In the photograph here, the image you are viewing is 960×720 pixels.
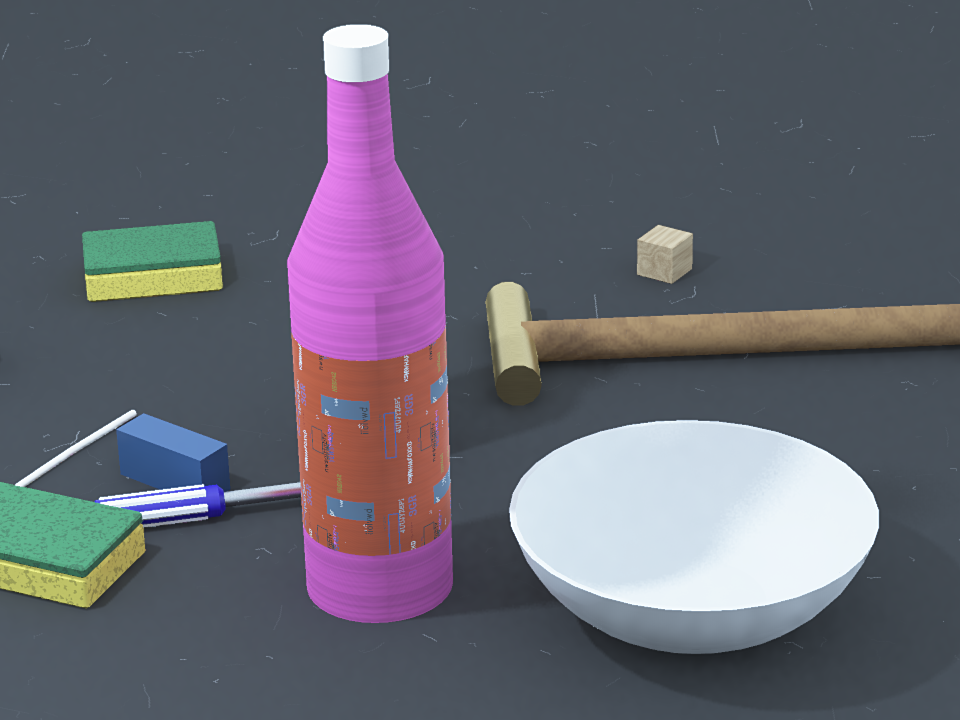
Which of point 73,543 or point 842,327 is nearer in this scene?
point 73,543

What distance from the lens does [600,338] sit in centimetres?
156.0

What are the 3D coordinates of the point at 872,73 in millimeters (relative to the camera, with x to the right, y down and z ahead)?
(296, -216, 1978)

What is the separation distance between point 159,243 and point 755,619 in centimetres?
58.4

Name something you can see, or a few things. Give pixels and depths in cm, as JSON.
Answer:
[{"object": "screwdriver", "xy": [195, 502], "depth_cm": 141.1}, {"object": "bowl", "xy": [693, 532], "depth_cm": 138.2}]

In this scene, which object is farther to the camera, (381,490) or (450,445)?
(450,445)

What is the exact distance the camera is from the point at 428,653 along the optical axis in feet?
4.28

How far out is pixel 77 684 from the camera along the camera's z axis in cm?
128.6

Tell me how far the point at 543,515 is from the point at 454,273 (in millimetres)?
368

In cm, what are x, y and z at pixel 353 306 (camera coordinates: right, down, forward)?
(-6.0, -2.5, 124.6)

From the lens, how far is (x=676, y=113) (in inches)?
75.43

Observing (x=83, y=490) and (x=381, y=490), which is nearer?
(x=381, y=490)

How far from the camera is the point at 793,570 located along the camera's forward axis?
1346 mm

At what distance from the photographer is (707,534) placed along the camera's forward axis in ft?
4.53

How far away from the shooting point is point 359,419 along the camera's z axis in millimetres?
1275

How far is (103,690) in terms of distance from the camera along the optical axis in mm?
1281

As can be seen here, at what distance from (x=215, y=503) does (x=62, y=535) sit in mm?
91

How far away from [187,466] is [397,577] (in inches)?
6.68
